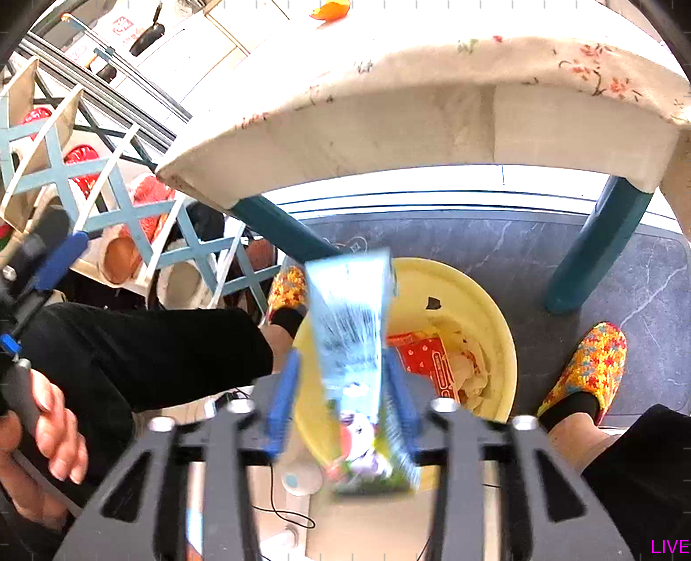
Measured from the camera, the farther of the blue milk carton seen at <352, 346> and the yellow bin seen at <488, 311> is the yellow bin.
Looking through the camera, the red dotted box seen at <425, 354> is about 37 cm away.
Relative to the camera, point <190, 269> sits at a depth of 51 cm.
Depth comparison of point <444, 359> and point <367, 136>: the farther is point <444, 359>.
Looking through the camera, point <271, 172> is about 22 cm away.
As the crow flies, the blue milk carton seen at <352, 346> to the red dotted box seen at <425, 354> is 30 cm.
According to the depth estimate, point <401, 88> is 10 cm from the camera.
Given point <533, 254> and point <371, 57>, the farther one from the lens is point <533, 254>.
